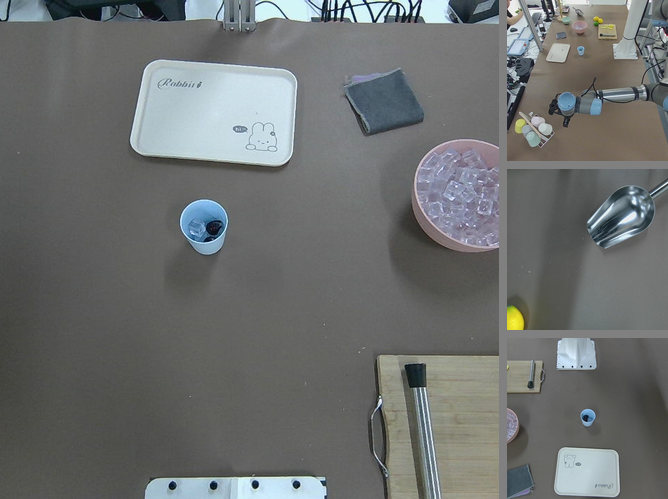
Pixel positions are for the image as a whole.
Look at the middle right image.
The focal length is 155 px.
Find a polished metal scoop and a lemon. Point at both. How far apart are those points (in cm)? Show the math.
Polished metal scoop: at (624, 216), depth ≈ 32.5 cm
Lemon: at (510, 318), depth ≈ 31.3 cm
Offset across the image ≈ 31.3 cm
Depth offset = 32.5 - 31.3 = 1.2 cm
Distance = √(offset across the image² + depth offset²) = √(31.3² + 1.2²) = 31.3 cm
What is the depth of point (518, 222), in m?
0.350
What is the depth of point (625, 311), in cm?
35.6
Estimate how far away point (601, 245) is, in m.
0.340
